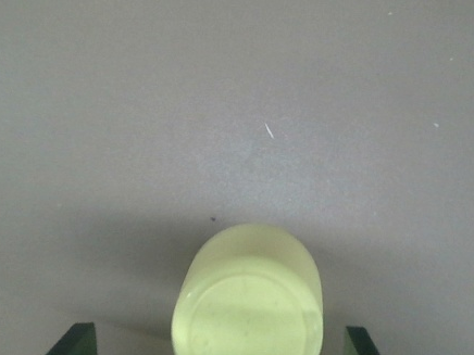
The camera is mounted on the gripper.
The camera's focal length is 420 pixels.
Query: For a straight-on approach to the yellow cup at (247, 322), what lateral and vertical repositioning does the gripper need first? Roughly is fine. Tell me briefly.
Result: Shift it 9mm right and 10mm up.
